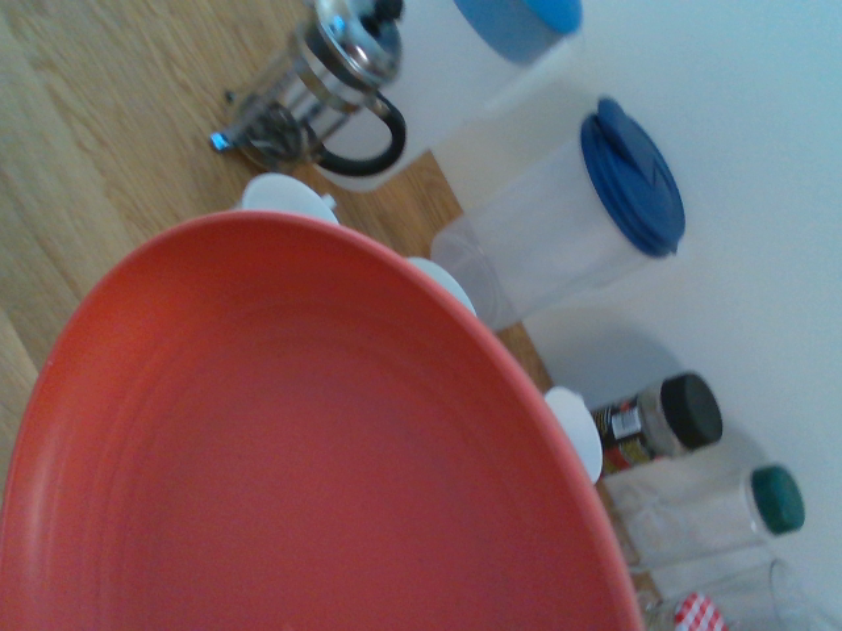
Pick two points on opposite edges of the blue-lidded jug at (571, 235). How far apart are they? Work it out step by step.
Physical size: about 11.6 cm
Edges: (523, 177), (610, 282)
Size in the image = sqrt((610 - 523)^2 + (282 - 177)^2) = 136 px
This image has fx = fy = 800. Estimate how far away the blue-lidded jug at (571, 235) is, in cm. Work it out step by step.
Depth = focal length * physical size / size in the image = 800 * 11.6 / 136 = 68.2 cm
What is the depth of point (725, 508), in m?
0.669
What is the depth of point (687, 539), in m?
0.703
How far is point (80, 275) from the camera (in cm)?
50.8
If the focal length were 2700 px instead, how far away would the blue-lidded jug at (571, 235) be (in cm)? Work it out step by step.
Depth = focal length * physical size / size in the image = 2700 * 11.6 / 136 = 230.3 cm
